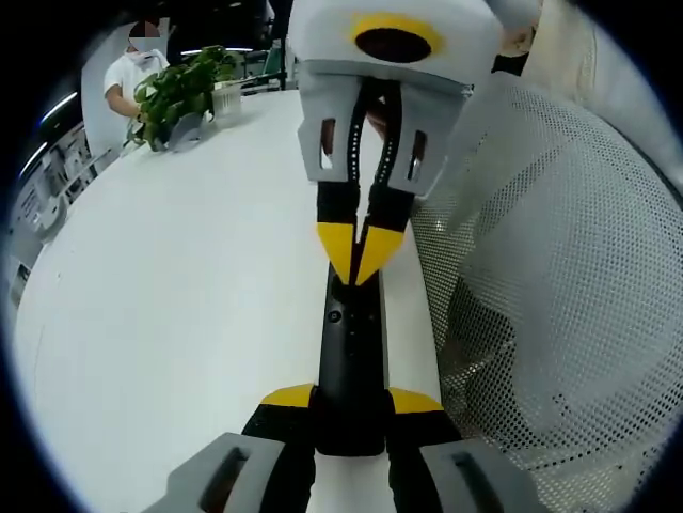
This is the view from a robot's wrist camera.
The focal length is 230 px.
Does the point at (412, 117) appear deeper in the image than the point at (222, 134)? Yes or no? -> No
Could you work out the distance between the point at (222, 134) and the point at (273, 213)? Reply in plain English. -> The segment joining the point at (222, 134) and the point at (273, 213) has a length of 41.9 centimetres.
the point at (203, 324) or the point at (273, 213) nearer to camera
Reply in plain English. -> Of the point at (203, 324) and the point at (273, 213), the lower depth value goes to the point at (203, 324).
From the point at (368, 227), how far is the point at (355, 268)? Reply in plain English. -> Going straight from the point at (368, 227) to the point at (355, 268) covers 3.3 centimetres.
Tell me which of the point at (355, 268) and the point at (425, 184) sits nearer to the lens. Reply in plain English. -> Checking the point at (355, 268) against the point at (425, 184), the one with less depth is the point at (425, 184).
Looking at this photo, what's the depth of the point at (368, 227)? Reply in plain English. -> Along the camera's viewing axis, the point at (368, 227) is 12.9 centimetres out.
